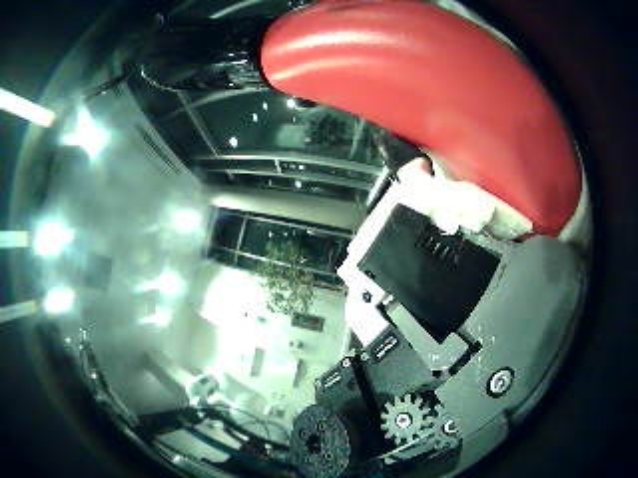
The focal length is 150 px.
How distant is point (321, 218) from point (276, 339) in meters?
2.948

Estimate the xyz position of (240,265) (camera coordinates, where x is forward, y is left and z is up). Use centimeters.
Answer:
(365.3, 205.4, -83.2)

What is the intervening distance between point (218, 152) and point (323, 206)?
7.832 feet

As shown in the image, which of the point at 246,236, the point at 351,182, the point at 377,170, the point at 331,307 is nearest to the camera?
the point at 377,170

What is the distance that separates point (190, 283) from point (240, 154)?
3769mm

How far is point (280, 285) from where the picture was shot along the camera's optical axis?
7.943 feet

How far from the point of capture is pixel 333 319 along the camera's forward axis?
3123 mm

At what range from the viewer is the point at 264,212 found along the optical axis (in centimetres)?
306.6

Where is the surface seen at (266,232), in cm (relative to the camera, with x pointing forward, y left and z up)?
(411.4, 146.6, 7.0)

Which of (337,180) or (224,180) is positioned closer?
(337,180)

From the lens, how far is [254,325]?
305.5 cm

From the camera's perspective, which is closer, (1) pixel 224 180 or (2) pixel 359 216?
(2) pixel 359 216

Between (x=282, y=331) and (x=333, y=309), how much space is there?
4.277 feet

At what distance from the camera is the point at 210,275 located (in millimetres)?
3478

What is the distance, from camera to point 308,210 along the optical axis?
9.281 ft

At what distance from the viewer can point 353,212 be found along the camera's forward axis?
2768mm

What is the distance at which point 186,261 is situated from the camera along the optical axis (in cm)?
315.0

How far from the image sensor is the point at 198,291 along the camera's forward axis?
10.860 ft

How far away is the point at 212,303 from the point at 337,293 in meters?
3.273

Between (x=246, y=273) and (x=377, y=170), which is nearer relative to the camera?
(x=377, y=170)

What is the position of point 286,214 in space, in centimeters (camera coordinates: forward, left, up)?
(296.8, 64.2, 41.1)

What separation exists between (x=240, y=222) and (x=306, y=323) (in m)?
3.240

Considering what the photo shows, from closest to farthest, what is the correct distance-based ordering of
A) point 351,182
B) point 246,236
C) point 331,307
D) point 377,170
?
point 377,170, point 351,182, point 331,307, point 246,236
